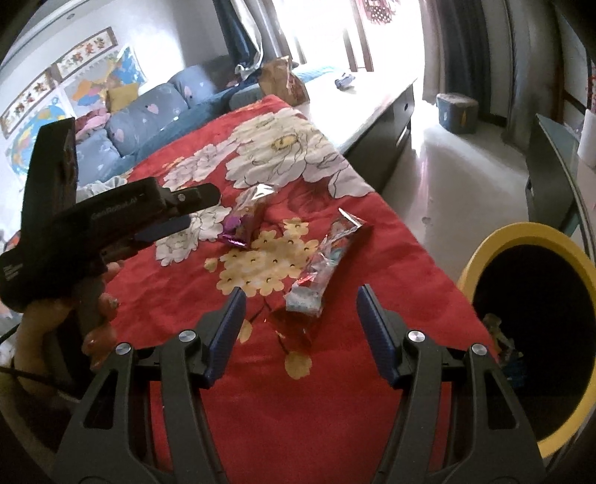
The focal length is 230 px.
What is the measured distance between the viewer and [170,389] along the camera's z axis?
4.8 cm

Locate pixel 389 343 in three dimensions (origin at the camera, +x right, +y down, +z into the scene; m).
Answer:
(0.033, 0.038, 0.072)

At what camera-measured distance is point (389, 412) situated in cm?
8.3

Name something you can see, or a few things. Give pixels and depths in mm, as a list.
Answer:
- red floral cloth [298, 409]: 99 mm
- purple wrapper [244, 220]: 194 mm

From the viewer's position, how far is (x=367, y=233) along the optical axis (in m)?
0.167

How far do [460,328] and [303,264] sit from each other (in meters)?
0.116

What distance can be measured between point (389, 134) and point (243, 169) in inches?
31.82

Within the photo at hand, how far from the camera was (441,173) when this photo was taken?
1.015 meters

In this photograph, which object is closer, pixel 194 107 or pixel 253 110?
pixel 253 110

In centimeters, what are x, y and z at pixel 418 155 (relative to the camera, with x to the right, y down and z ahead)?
(71.0, -48.5, 116.6)

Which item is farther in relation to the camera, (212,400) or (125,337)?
(125,337)

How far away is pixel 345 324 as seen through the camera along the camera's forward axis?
12.7 centimetres

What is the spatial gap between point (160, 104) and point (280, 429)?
2871mm

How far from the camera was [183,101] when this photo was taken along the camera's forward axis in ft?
6.926

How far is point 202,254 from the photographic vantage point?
20.4 centimetres

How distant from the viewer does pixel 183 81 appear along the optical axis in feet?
6.691

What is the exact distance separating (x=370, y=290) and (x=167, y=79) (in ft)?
10.872

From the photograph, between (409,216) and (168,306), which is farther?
(409,216)
